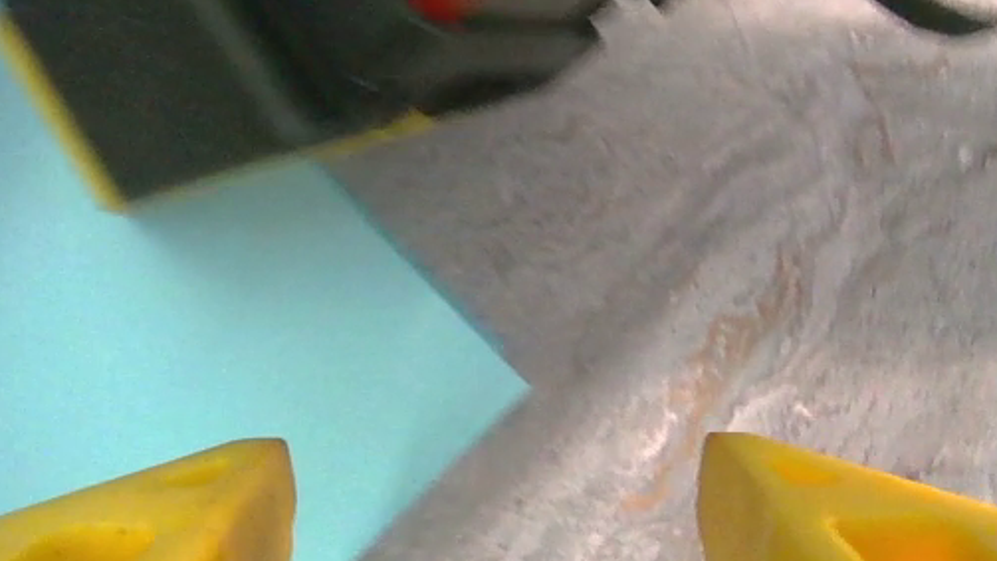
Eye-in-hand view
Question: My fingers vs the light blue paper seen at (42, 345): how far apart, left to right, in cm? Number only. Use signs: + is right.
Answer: -8.6

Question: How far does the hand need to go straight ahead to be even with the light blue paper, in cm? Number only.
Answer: 5.1

